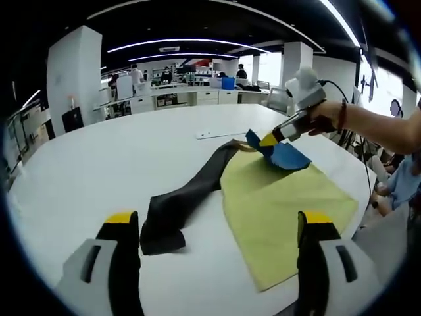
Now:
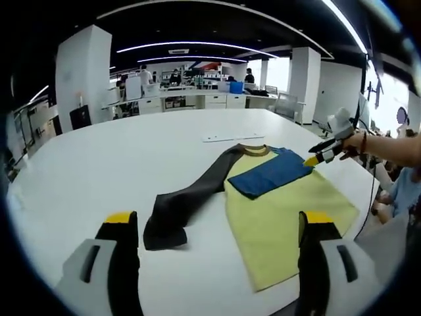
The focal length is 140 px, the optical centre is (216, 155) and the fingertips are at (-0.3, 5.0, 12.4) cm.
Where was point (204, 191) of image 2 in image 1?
[201, 190]
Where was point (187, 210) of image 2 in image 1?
[183, 212]
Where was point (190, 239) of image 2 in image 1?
[188, 241]
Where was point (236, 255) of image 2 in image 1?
[237, 254]
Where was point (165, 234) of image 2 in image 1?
[162, 237]
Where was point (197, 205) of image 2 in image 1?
[194, 205]
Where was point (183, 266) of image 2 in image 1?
[183, 270]
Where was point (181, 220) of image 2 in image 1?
[178, 222]
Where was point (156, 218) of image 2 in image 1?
[151, 221]
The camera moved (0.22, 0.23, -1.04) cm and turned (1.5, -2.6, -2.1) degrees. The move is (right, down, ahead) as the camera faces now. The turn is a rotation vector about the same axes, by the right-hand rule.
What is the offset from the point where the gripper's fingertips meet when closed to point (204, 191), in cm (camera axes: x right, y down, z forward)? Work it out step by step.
Same point in image 1: (201, 190)
Lens distortion: small
With the camera's turn undone = (201, 190) rotated by (-1.5, 2.6, 2.1) degrees = (206, 193)
Parallax in x = 206 − 204 = 2 px, too small to triangulate
Depth by eye ≈ 30.4 cm
Right of the camera ≈ -2.7 cm
Down from the camera ≈ 8.1 cm
Offset = (right, down, depth) − fingertips = (-2.7, 8.1, 30.4) − (-0.3, 5.0, 12.4) = (-2.4, 3.1, 18.0) cm
Between the fingers? no
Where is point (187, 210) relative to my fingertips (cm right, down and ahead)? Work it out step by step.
Same point in image 1: (183, 212)
Lens distortion: small
With the camera's turn undone = (183, 212) rotated by (-1.5, 2.6, 2.1) degrees = (187, 215)
Parallax in y = 215 − 210 = 5 px, too small to triangulate
Depth by eye ≈ 24.9 cm
Right of the camera ≈ -5.7 cm
Down from the camera ≈ 10.7 cm
Offset = (right, down, depth) − fingertips = (-5.7, 10.7, 24.9) − (-0.3, 5.0, 12.4) = (-5.4, 5.7, 12.5) cm
Between the fingers? no
